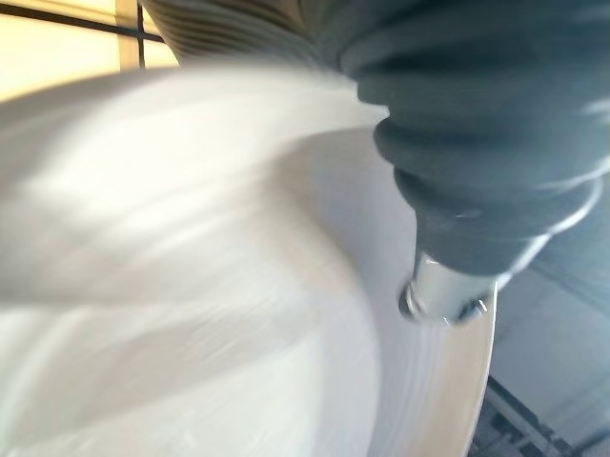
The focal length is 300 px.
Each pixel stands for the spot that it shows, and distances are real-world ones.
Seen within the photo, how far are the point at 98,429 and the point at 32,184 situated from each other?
2.94 inches

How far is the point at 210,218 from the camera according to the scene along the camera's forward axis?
0.10m

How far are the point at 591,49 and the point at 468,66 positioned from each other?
0.03 m

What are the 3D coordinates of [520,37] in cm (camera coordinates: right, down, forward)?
(5.8, -5.8, 8.2)

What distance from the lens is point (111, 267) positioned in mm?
92

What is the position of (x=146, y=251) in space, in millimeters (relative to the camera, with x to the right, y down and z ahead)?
(-53, 2, 96)

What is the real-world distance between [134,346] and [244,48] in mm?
102

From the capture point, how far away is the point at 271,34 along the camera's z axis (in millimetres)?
92

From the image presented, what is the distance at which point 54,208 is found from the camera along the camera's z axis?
79mm

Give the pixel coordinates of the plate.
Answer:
[191, 285]

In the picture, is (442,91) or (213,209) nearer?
(442,91)

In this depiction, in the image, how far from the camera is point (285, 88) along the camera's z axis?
9.2 cm

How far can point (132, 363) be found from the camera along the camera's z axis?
0.09 metres

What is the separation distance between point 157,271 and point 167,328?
19 millimetres

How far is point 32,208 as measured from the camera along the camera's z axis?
0.08 metres

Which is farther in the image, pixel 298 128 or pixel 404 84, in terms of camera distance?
pixel 298 128

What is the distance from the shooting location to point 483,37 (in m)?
0.08
